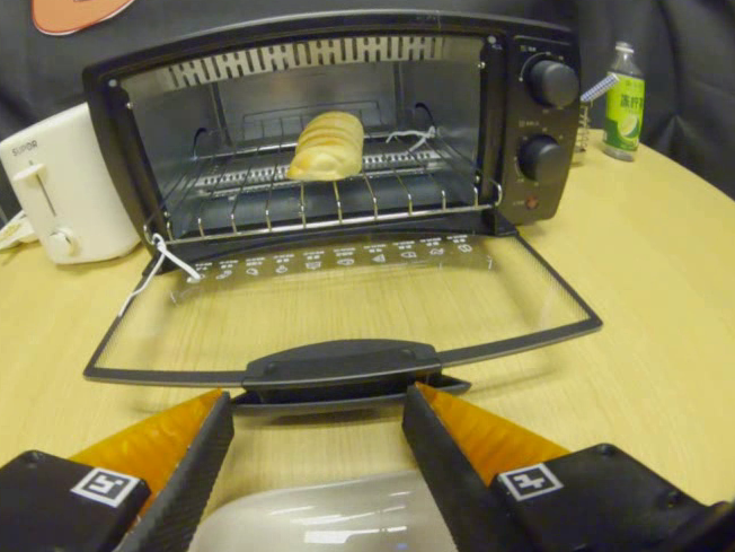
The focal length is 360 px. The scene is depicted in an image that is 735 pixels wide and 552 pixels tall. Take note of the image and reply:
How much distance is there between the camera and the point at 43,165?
0.17 metres

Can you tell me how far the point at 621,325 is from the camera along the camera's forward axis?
6.83 inches

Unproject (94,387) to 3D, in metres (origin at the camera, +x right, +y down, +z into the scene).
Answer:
(-0.145, 0.075, 0.147)

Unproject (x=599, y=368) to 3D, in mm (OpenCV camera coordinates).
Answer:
(120, 56, 151)

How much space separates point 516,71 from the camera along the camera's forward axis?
17.0 cm

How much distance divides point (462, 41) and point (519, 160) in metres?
0.10

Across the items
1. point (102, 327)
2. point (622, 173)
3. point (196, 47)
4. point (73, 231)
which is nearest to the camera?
point (196, 47)

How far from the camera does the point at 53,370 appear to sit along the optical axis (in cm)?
14.9

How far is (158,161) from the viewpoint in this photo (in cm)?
20.3

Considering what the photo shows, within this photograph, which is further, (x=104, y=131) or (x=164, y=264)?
(x=164, y=264)

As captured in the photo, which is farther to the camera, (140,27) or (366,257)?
(140,27)

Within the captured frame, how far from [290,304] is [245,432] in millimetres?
93

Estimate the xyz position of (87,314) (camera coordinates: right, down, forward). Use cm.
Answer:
(-19.1, 3.6, 19.5)

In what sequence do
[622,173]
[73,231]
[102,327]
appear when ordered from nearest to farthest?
[102,327] < [73,231] < [622,173]

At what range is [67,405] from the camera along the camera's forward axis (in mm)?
132

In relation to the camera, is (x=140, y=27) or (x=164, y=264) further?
(x=140, y=27)

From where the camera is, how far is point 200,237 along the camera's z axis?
0.23 m

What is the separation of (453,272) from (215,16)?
584mm

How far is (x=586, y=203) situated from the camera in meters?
0.30

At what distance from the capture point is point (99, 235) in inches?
9.17

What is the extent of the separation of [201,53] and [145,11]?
1.655 ft

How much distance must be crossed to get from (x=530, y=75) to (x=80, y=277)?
1.225 ft

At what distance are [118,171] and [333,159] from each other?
13.9 centimetres
